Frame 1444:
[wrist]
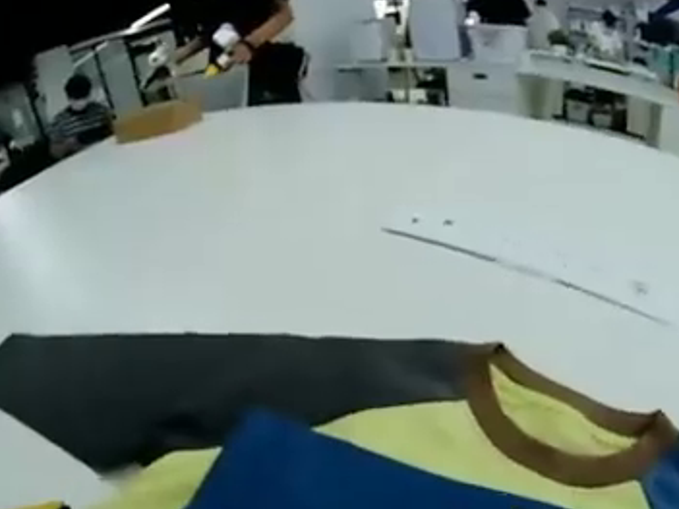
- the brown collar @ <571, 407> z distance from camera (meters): 0.20
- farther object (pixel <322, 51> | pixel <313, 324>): pixel <322, 51>
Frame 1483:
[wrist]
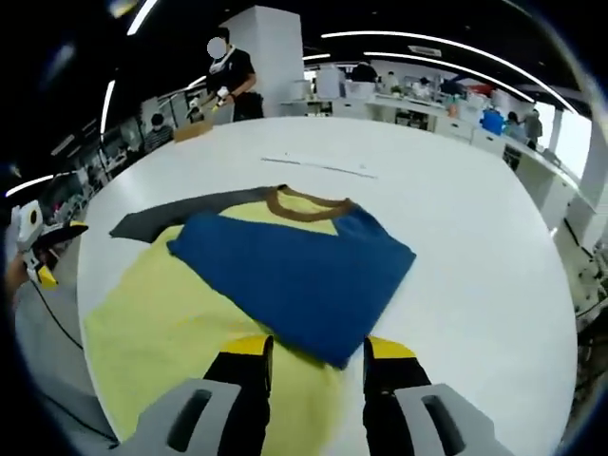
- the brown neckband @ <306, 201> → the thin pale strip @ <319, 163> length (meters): 0.16
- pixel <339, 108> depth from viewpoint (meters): 1.89
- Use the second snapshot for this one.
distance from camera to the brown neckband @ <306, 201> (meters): 0.30
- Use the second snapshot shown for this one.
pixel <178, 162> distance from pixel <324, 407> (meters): 0.87
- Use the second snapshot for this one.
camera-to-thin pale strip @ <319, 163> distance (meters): 0.41
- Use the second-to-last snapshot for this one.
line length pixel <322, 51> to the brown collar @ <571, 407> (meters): 2.75
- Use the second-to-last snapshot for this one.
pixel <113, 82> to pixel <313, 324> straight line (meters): 5.83
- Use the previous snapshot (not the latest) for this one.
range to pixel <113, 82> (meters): 4.66
